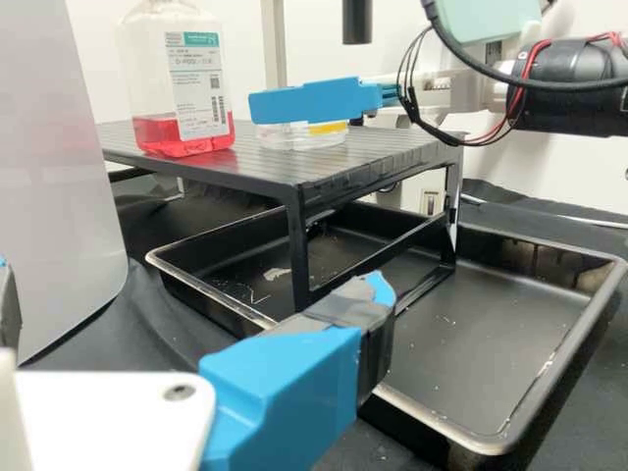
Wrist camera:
Along the depth axis, point (324,19) lies beyond point (526,452) by 62.4 cm.
The estimated distance from point (453,208) to point (324,19) is 60.1 cm.
The z-distance from the camera to point (162,76) is 38.1 cm.
Depth-wise, point (453,208) exceeds point (452,329) by 8.3 cm.
In the real scene, point (222,86) and point (534,336) are separated by 36.4 cm, point to point.
In camera coordinates, point (222,86) has a depth of 41.7 cm.
The photo places point (534,336) at a depth of 39.2 cm.
